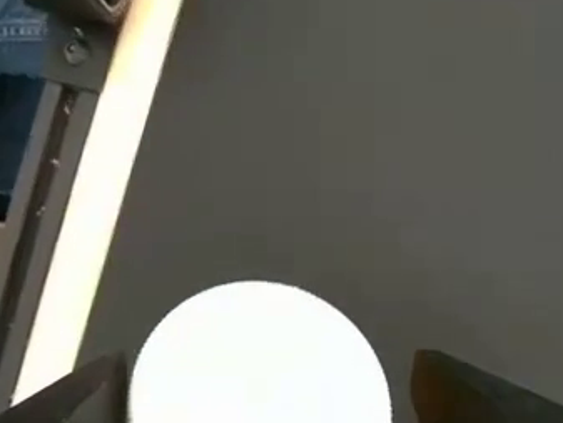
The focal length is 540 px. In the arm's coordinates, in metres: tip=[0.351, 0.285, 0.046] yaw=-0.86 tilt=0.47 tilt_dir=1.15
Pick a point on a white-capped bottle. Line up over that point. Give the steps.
White-capped bottle: pixel (261, 405)
Where the gripper would land: (270, 370)
Offset right in the image ≈ 0.000 m
Offset up in the image ≈ -0.004 m
Image right, in the arm's axes = (cos(yaw), sin(yaw)) = (cos(-0.86), sin(-0.86)) = (0.652, -0.758)
Image up, in the arm's axes = (-sin(yaw), cos(yaw)) = (0.758, 0.652)
Move = offset right · image right + offset up · image up = 0.000 · (0.652, -0.758) + (-0.004) · (0.758, 0.652) = (-0.003, -0.003) m
Goal = tip + move = (0.351, 0.285) + (-0.003, -0.003) = (0.348, 0.282) m
Distance to move = √((-0.003)² + (-0.003)²) = 0.004 m
Lined up before moving (within 0.02 m)? 0.004 < 0.02, so yes
